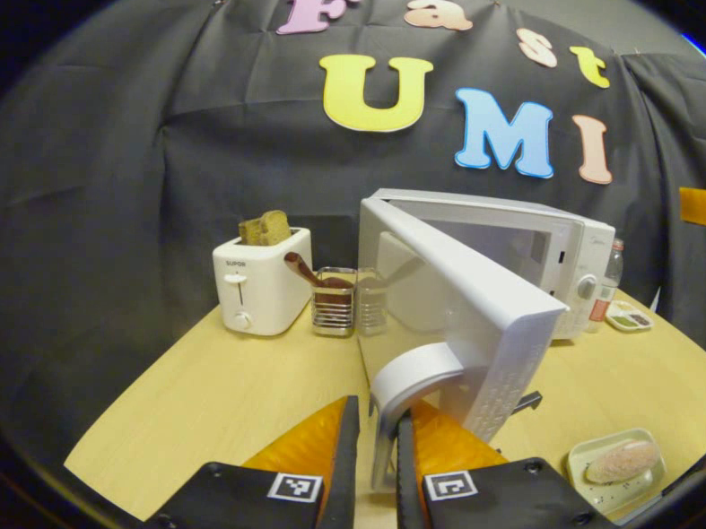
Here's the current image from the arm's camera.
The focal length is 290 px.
The surface at x=432, y=360 has a depth from the camera of 11.2 cm.
Comparing the surface at x=578, y=342 and the surface at x=221, y=226, the more distant object is the surface at x=221, y=226.
The photo places the surface at x=239, y=108 at a depth of 70.9 cm.
